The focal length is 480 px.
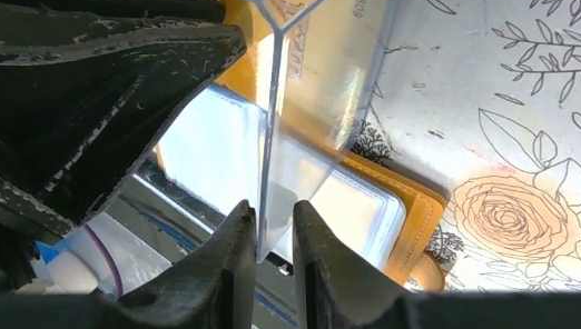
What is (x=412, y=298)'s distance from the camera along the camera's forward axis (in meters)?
0.036

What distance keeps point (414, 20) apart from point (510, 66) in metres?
0.028

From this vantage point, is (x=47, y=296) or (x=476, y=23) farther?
(x=476, y=23)

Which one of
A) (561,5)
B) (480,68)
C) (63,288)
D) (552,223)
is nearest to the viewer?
(561,5)

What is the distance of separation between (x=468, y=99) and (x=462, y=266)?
0.264ft

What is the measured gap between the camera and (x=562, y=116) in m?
0.128

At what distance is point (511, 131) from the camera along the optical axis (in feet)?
0.461

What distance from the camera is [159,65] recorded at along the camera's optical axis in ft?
0.442

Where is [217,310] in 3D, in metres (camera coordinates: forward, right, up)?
(0.075, -0.011, -0.023)

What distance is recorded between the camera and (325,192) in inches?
7.94

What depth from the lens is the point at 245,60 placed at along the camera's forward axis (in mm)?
183

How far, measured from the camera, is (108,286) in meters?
0.711

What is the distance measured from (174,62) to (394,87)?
69 mm

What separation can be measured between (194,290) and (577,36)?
0.103 meters

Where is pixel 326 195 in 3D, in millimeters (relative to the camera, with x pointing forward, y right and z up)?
(203, 15, -13)

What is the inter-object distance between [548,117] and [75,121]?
0.417 ft

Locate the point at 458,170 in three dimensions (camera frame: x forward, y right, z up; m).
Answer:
(0.162, 0.056, -0.002)

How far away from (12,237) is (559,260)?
16.7 cm

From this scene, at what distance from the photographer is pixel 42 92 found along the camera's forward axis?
0.379 feet

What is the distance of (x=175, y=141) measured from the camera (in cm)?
26.1

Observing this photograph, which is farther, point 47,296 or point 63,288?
point 63,288

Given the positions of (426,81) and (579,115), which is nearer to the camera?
(579,115)

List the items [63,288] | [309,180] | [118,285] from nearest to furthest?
1. [309,180]
2. [118,285]
3. [63,288]
